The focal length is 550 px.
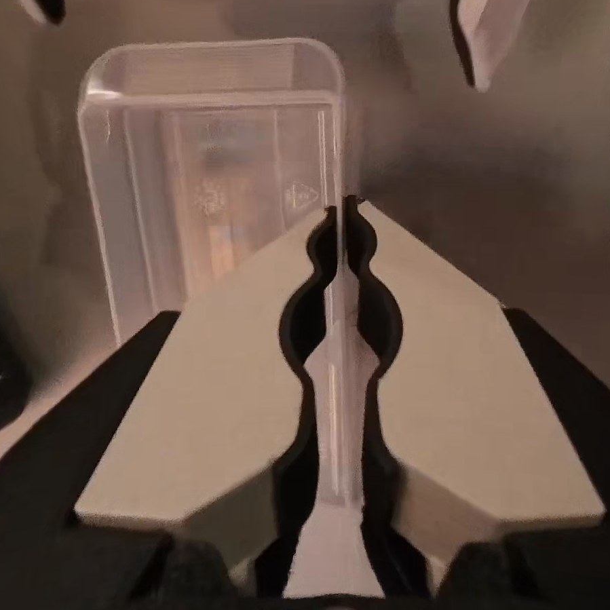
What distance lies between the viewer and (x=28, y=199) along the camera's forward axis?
0.188 metres

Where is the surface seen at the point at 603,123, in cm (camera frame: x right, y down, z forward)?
(8.1, -4.9, 13.9)

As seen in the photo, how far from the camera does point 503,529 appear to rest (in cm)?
6.3

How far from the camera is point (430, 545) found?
2.85 inches

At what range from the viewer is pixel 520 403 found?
3.02 inches

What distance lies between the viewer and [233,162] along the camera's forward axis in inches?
5.99

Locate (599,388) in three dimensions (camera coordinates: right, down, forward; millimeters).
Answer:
(43, 12, 78)

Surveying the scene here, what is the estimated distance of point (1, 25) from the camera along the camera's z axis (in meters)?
0.173

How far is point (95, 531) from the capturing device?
0.218 ft

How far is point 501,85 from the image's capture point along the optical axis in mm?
142

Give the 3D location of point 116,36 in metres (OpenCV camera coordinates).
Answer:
(-0.057, -0.082, 0.165)

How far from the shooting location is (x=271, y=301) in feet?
0.322
